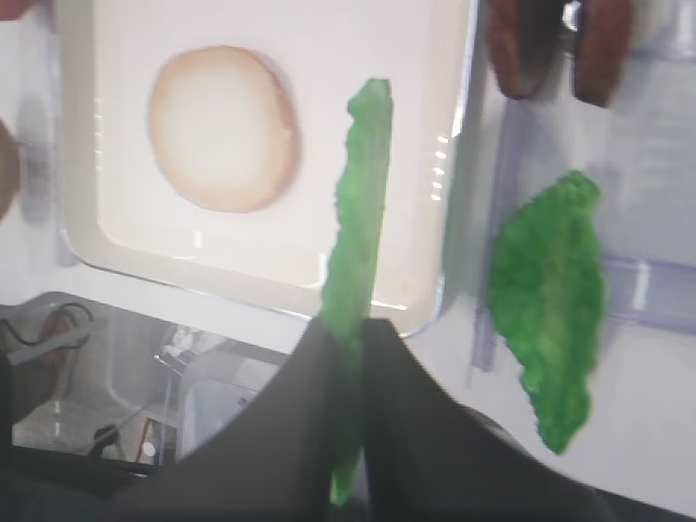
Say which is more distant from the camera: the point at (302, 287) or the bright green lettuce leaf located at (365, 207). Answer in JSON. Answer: {"value": "point at (302, 287)"}
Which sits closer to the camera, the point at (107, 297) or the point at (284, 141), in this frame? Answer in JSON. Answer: {"value": "point at (284, 141)"}
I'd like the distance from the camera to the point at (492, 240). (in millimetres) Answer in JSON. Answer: {"value_mm": 291}
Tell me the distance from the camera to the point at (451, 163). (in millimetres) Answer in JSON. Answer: {"value_mm": 281}
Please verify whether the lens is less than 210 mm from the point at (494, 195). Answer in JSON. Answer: {"value": false}
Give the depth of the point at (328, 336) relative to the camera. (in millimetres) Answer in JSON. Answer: {"value_mm": 107}
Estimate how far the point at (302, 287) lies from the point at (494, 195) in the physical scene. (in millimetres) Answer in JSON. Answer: {"value_mm": 129}
